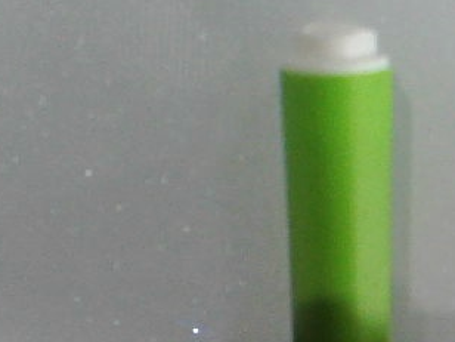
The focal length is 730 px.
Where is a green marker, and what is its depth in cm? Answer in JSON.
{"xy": [336, 80], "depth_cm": 9.0}
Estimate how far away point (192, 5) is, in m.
0.119
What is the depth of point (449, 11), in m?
0.118
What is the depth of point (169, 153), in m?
0.127
